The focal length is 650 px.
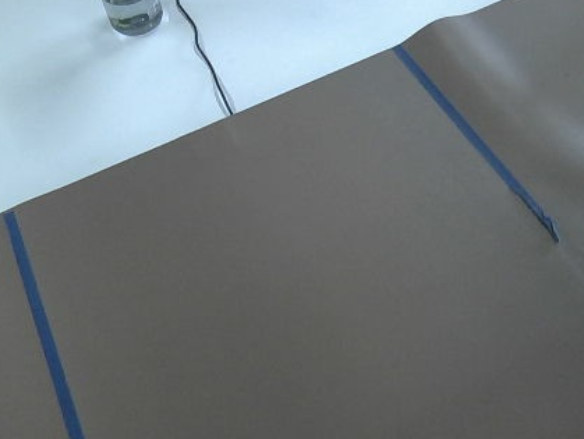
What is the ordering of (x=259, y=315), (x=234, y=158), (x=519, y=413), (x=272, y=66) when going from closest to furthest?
1. (x=519, y=413)
2. (x=259, y=315)
3. (x=234, y=158)
4. (x=272, y=66)

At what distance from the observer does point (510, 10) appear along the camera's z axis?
2.182 feet

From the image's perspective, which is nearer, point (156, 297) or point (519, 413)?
point (519, 413)

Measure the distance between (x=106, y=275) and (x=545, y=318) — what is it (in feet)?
1.142

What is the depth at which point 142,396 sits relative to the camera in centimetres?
47.7

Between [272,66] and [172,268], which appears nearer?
[172,268]

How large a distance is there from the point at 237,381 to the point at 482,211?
24.6cm

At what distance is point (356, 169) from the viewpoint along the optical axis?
57.4 cm

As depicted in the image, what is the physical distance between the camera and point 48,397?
48.2cm

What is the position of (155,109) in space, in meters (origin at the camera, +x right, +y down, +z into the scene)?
(-0.152, -0.122, 0.721)

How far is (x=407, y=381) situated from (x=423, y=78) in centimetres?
29.8

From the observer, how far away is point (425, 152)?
0.578 meters

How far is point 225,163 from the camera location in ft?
1.921

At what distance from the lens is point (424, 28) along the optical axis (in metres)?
0.657

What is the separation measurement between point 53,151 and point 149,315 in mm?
275

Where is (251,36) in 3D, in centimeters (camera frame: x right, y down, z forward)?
(-4.8, -21.8, 77.6)

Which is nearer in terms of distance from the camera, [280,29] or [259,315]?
[259,315]

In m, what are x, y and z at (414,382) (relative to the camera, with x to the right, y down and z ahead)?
(0.089, 0.119, 0.472)

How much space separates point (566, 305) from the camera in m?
0.496

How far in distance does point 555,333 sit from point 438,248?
4.26 inches

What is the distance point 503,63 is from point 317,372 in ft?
1.168

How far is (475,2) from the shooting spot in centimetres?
79.5

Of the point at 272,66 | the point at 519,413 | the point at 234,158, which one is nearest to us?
the point at 519,413
